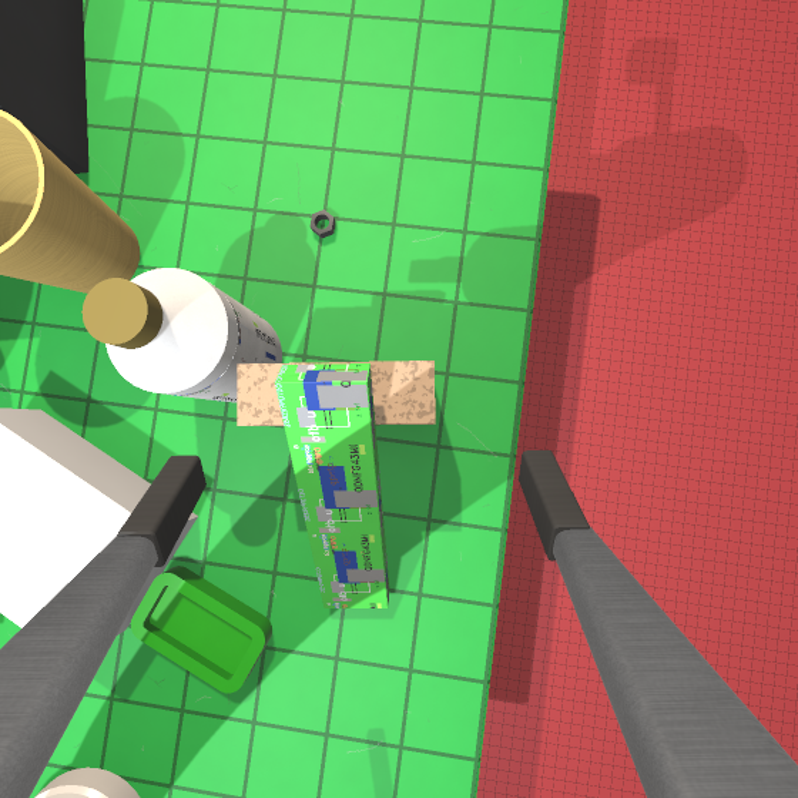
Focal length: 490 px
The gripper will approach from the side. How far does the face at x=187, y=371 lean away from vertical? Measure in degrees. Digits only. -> 36
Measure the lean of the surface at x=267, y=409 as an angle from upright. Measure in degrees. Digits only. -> 90
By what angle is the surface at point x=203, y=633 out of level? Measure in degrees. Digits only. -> 0
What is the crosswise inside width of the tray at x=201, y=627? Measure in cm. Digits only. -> 3
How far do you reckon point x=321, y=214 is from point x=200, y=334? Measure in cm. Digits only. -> 15
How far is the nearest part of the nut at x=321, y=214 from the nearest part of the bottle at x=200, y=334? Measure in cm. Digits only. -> 7
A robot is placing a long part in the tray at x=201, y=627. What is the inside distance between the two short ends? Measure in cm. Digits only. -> 7
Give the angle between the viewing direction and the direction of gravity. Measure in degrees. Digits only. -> 4
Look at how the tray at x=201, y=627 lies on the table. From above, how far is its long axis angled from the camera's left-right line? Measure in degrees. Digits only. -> 30
